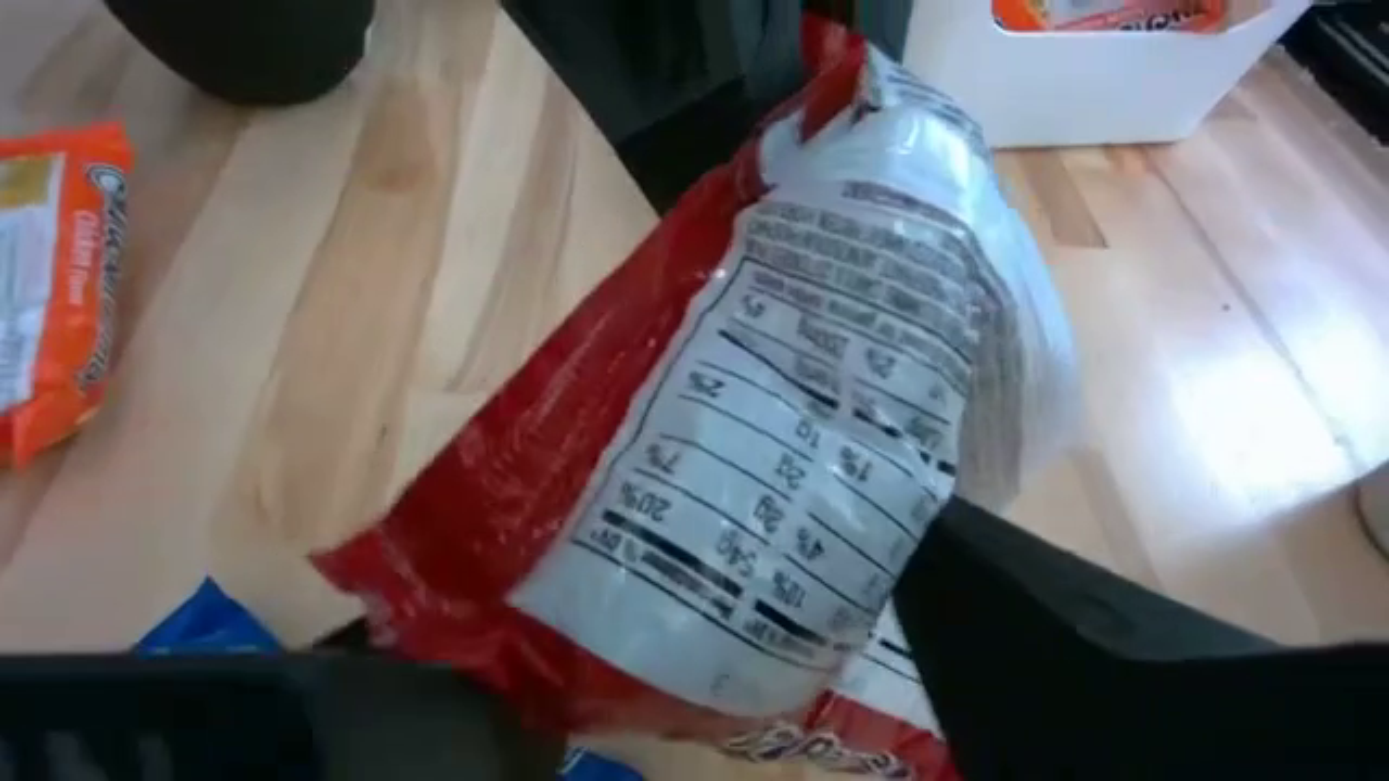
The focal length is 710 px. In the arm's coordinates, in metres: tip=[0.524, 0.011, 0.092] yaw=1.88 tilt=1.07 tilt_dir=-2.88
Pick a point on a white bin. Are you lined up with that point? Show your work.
White bin: at (1053, 87)
Where the gripper would land, going straight down: (757, 513)
Error right in the picture ≈ 0.144 m
Error up in the picture ≈ 0.226 m
Picture right, in the arm's axes = (cos(yaw), sin(yaw)) = (cos(1.88), sin(1.88)) = (-0.304, 0.953)
Picture up, in the arm's axes = (-sin(yaw), cos(yaw)) = (-0.953, -0.304)
Move = error right × picture right + error up × picture up = 0.144 × (-0.304, 0.953) + 0.226 × (-0.953, -0.304) = (-0.259, 0.069) m
New position = tip + move = (0.524, 0.011) + (-0.259, 0.069) = (0.265, 0.080) m
Distance to move = √((-0.259)² + 0.069²) = 0.268 m
Lined up (within 0.02 m)? 0.268 ≥ 0.02, so no
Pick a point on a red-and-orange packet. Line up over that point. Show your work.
Red-and-orange packet: at (66, 165)
Where the gripper would land, going straight down: (757, 513)
Error right in the picture ≈ -0.208 m
Error up in the picture ≈ 0.146 m
Picture right, in the arm's axes = (cos(yaw), sin(yaw)) = (cos(1.88), sin(1.88)) = (-0.304, 0.953)
Picture up, in the arm's axes = (-sin(yaw), cos(yaw)) = (-0.953, -0.304)
Move = error right × picture right + error up × picture up = -0.208 × (-0.304, 0.953) + 0.146 × (-0.953, -0.304) = (-0.076, -0.243) m
New position = tip + move = (0.524, 0.011) + (-0.076, -0.243) = (0.448, -0.232) m
Distance to move = √((-0.076)² + (-0.243)²) = 0.255 m
Lined up before the move (within 0.02 m)? 0.255 ≥ 0.02, so no
